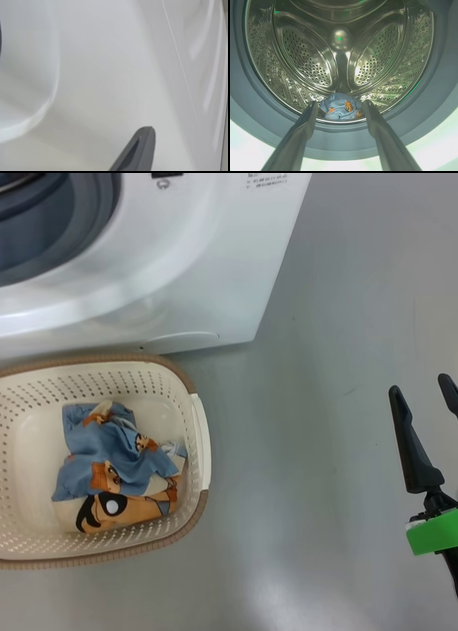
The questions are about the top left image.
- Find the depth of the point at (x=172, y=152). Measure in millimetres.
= 325
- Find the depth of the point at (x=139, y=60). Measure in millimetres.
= 248
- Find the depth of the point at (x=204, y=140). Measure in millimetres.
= 375
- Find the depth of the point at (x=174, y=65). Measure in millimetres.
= 277
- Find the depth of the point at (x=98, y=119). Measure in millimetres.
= 326
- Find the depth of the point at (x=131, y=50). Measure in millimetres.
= 243
